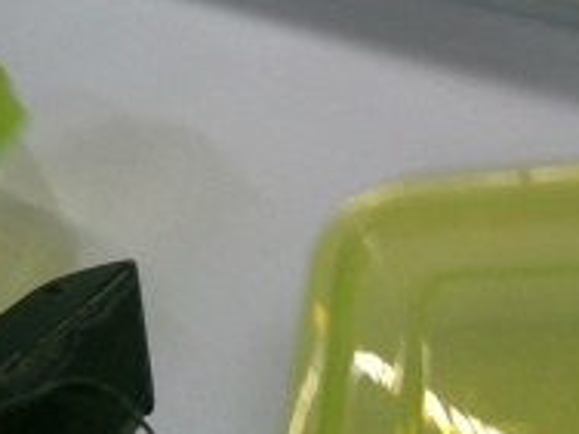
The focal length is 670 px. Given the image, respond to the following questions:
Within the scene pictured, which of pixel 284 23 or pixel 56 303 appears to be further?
pixel 284 23

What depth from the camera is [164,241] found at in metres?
0.239

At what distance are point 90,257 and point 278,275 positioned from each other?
0.071 m

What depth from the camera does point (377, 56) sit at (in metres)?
0.266

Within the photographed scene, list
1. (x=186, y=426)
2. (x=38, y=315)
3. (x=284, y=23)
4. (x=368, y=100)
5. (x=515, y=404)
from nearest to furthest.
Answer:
(x=38, y=315)
(x=515, y=404)
(x=186, y=426)
(x=368, y=100)
(x=284, y=23)

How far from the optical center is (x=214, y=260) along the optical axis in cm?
22.7

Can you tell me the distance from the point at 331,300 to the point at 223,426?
4.7cm

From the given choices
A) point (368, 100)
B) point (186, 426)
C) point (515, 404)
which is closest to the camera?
point (515, 404)

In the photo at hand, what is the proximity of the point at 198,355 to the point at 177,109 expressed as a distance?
115 mm

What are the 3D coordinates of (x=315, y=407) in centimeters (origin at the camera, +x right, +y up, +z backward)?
(0.8, -5.2, -18.3)

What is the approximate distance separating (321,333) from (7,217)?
0.140 metres

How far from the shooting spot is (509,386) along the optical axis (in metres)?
0.168

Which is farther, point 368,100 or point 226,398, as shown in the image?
point 368,100

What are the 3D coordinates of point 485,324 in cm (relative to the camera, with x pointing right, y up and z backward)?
(5.5, -3.0, -18.1)

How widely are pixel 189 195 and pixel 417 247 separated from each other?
3.50 inches

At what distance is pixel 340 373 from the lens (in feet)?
0.613

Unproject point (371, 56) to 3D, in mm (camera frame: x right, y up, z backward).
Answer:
(33, 64, -267)

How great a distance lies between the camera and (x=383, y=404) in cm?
17.7

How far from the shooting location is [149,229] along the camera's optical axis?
0.804 ft

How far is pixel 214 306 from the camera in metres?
0.216

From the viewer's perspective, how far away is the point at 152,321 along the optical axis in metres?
0.220

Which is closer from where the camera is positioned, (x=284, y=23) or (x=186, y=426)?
(x=186, y=426)

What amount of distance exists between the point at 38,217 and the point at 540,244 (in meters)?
0.182
